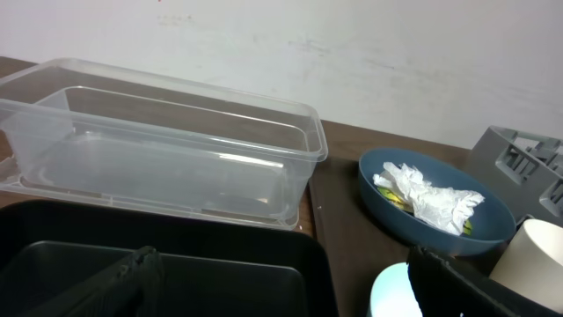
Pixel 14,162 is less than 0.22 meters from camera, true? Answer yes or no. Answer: no
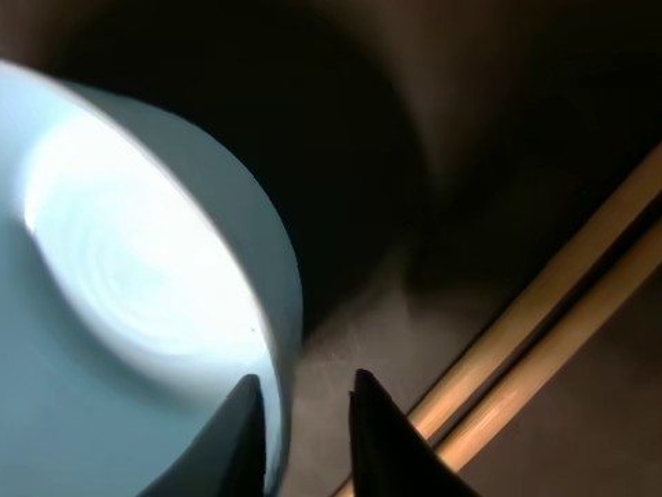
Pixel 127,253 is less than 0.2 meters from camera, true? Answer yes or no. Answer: yes
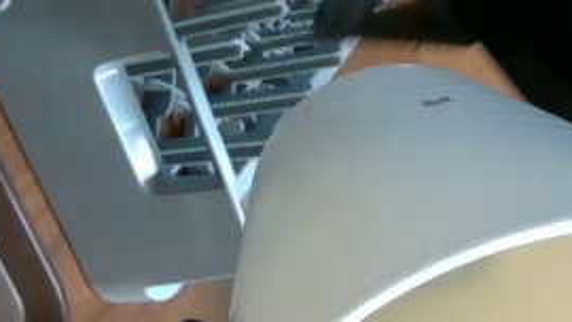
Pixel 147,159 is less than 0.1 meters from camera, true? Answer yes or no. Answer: no
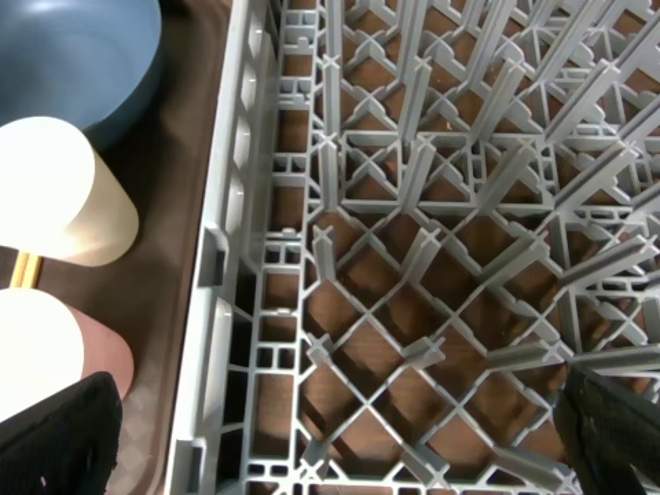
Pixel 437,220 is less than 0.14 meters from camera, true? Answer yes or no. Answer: no
